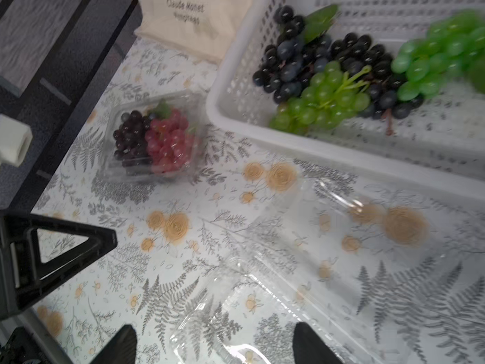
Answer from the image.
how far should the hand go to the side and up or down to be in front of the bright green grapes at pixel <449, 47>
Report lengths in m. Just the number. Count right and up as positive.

+0.245, +0.115

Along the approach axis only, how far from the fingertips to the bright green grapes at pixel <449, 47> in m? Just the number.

0.222

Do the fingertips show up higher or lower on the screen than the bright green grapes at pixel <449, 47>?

lower

